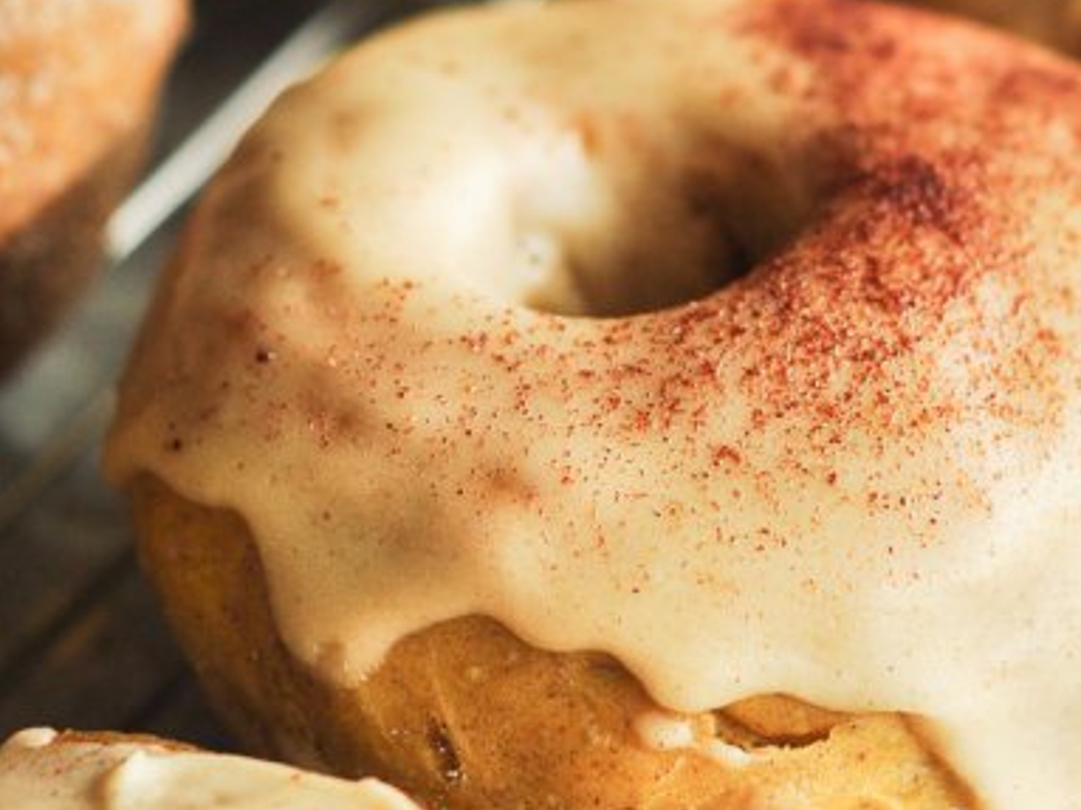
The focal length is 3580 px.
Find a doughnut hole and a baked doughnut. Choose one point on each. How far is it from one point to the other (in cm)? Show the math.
Doughnut hole: at (644, 218), depth ≈ 26.1 cm
Baked doughnut: at (692, 433), depth ≈ 23.7 cm
Gap across the image ≈ 1.6 cm
Depth gap = 26.1 - 23.7 = 2.4 cm
Total distance = √(gap across the image² + depth gap²) = √(1.6² + 2.4²) = 2.9 cm
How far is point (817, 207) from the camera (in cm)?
25.3
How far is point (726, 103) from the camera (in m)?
0.259
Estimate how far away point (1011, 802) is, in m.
0.241
